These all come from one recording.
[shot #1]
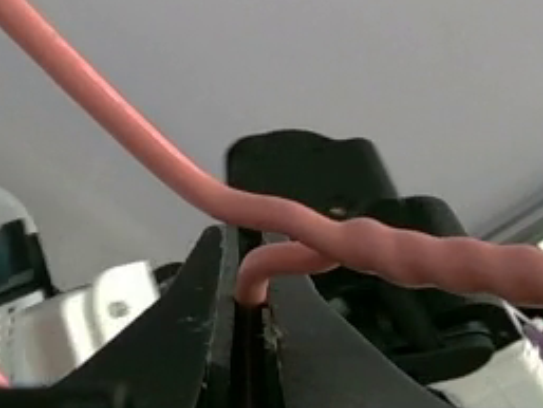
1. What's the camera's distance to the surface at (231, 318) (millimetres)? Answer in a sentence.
The surface at (231, 318) has a depth from the camera of 104 millimetres.
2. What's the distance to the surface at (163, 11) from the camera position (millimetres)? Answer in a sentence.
The distance between the lens and the surface at (163, 11) is 646 millimetres.
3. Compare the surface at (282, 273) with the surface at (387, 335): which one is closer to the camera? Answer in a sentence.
In the depth comparison of the surface at (282, 273) and the surface at (387, 335), the closer one is the surface at (282, 273).
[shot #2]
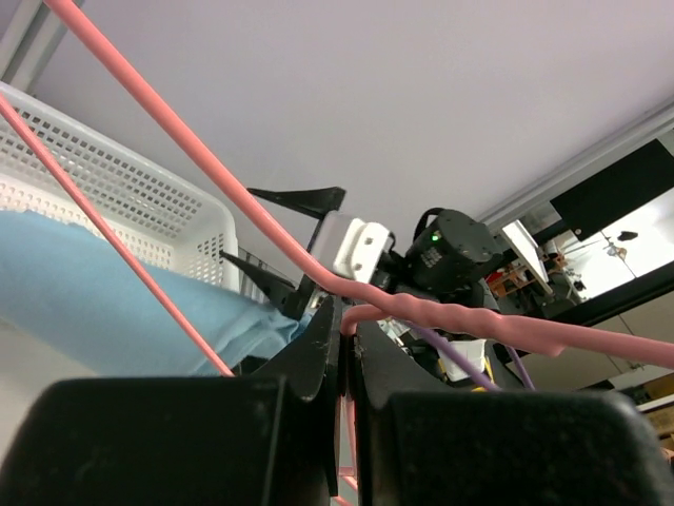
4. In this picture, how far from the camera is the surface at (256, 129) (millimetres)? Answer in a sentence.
The distance from the camera to the surface at (256, 129) comes out to 601 millimetres.
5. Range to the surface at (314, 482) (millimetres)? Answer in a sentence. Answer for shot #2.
The estimated depth of the surface at (314, 482) from the camera is 63 millimetres.
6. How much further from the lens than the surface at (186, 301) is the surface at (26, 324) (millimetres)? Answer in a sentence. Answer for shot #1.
Taking the surface at (186, 301) as the reference, the surface at (26, 324) is farther away by 181 millimetres.
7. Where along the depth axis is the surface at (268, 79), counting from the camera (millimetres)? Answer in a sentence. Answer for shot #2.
The surface at (268, 79) sits 549 millimetres from the camera.
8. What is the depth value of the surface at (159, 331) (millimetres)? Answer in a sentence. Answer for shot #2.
The distance from the camera to the surface at (159, 331) is 347 millimetres.
